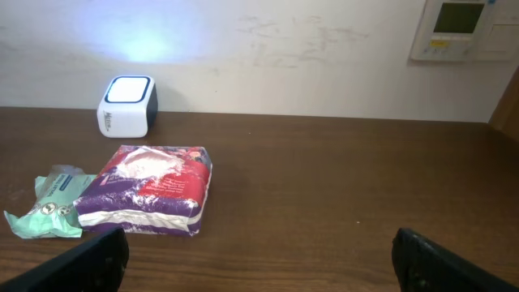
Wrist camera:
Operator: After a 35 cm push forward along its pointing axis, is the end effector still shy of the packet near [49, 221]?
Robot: no
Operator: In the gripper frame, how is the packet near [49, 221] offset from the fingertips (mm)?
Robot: 219 mm to the left, then 116 mm down, then 142 mm forward
